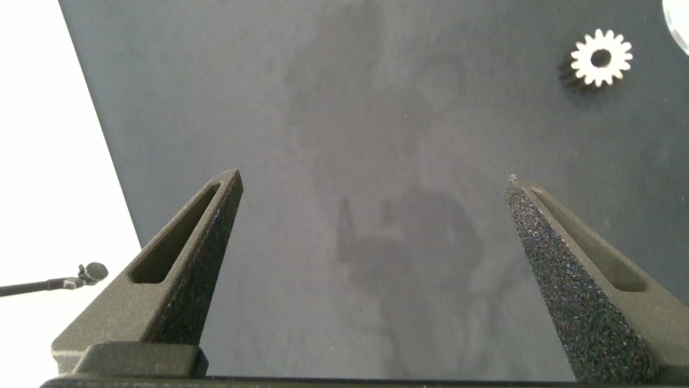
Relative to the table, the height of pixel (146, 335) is 11 inches.
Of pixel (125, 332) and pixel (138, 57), pixel (138, 57) is lower.
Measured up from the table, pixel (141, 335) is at 11 inches.
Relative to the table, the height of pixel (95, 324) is 11 inches.
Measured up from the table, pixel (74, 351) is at 11 inches.
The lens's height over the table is 13 inches.
